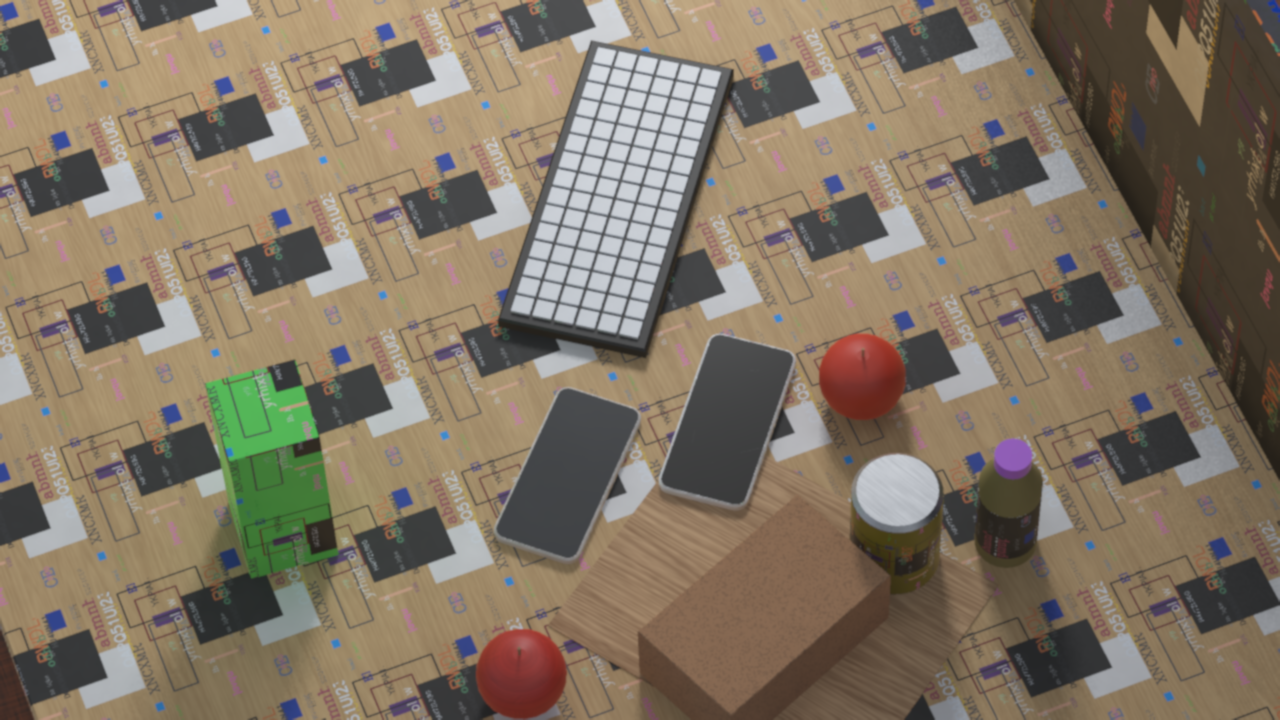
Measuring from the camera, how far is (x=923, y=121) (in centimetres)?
398.2

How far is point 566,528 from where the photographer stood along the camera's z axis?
12.351 feet

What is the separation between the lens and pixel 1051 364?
3847mm

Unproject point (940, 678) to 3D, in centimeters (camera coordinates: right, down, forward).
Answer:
(24.3, 25.7, 369.2)

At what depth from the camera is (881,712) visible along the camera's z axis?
3.676m

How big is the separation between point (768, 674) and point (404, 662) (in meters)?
0.308

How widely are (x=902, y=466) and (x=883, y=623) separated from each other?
139 millimetres

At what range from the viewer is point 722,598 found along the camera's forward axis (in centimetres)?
365.3

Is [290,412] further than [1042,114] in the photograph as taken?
No

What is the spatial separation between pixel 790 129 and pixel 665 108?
4.34 inches

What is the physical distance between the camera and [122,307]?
12.791ft

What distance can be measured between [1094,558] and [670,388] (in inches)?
15.18

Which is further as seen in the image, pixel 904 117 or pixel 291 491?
pixel 904 117

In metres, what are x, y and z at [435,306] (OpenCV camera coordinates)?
(-0.174, -0.046, 3.892)

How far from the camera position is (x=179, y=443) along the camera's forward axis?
382.6cm

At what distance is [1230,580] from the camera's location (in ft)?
12.251
